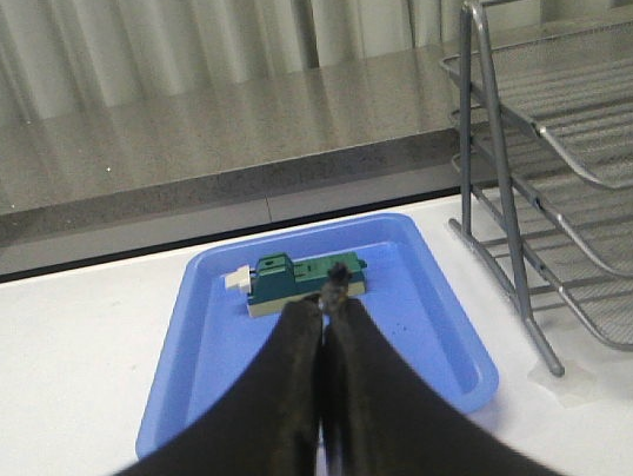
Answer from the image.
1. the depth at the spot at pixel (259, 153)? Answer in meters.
about 0.740 m
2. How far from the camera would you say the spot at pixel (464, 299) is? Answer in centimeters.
about 53.1 cm
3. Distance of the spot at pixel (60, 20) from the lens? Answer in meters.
about 1.127 m
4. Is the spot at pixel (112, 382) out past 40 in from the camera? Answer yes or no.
no
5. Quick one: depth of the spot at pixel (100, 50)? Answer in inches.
about 44.4 in
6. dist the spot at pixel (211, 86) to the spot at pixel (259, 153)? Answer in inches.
about 20.8 in
